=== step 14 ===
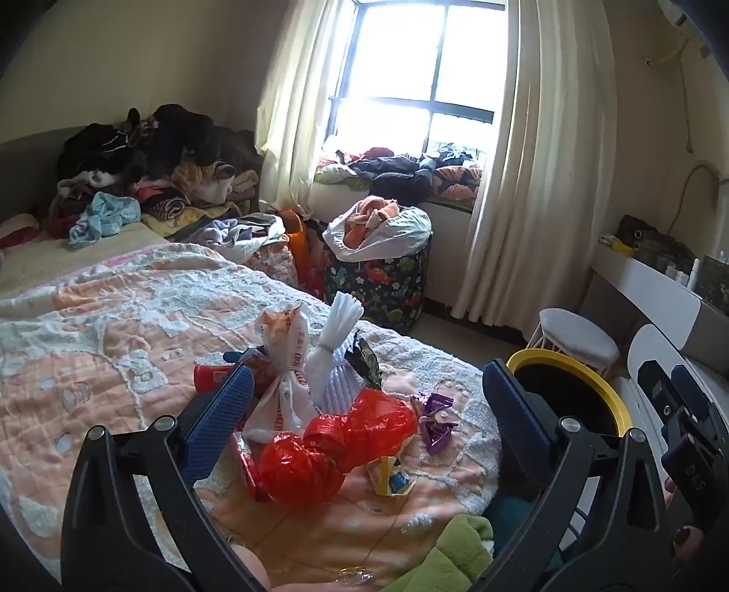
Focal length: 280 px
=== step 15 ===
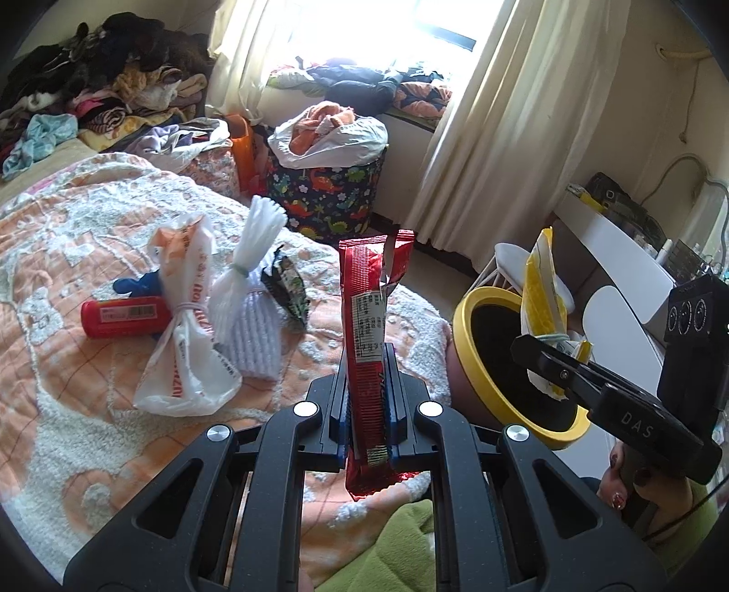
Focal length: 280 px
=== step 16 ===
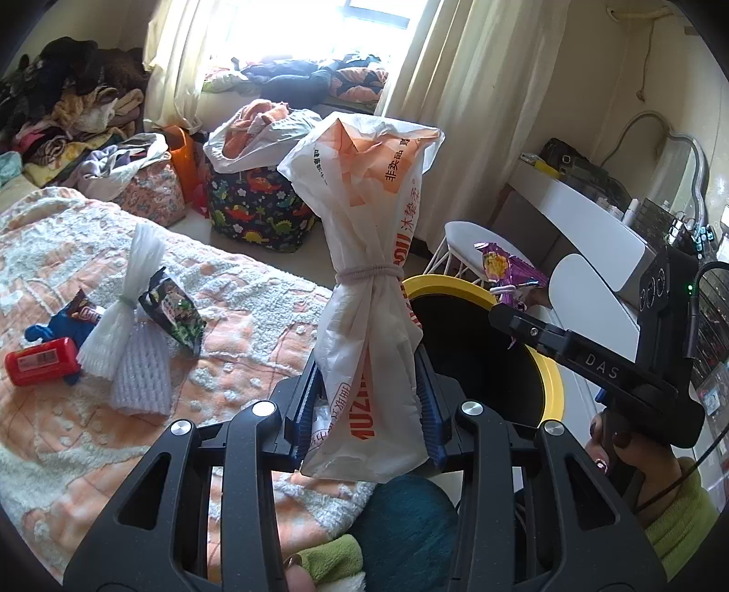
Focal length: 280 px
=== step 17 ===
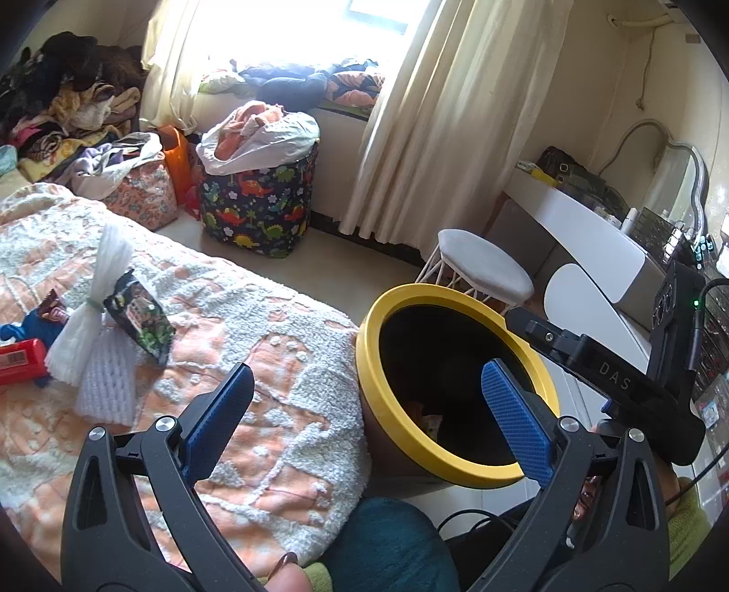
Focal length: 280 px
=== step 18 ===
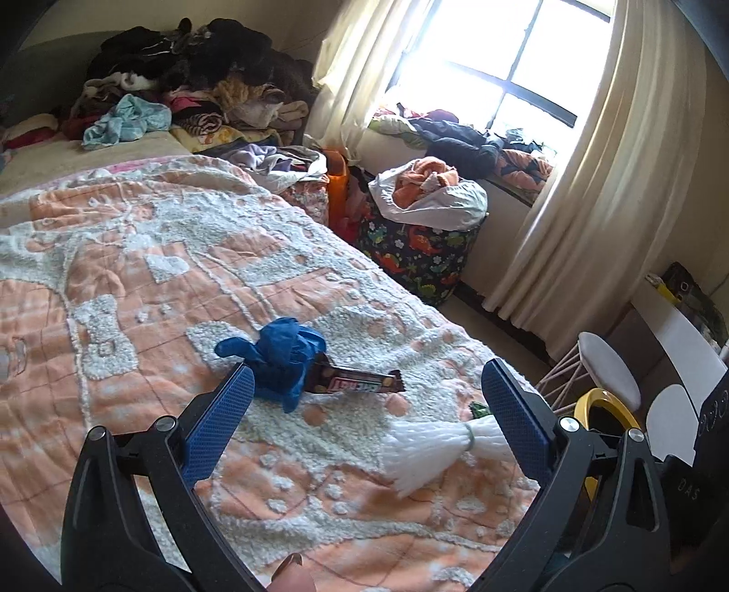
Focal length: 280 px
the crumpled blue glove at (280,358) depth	0.19 m.
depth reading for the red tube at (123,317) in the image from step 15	0.17 m.
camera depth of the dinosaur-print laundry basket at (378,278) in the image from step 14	1.23 m.
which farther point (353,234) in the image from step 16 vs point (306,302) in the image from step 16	Point (306,302) in the image from step 16.
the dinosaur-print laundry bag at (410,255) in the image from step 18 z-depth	1.11 m.
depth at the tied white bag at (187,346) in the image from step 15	0.16 m.
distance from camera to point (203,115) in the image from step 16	1.21 m.
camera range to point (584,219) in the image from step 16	0.59 m.
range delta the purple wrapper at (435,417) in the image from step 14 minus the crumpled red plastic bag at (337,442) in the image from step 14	0.12 m.
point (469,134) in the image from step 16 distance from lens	1.04 m.
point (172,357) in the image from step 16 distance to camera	0.20 m.
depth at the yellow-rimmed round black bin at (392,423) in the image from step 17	0.20 m.
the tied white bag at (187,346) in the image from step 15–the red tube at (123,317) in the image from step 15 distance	0.08 m.
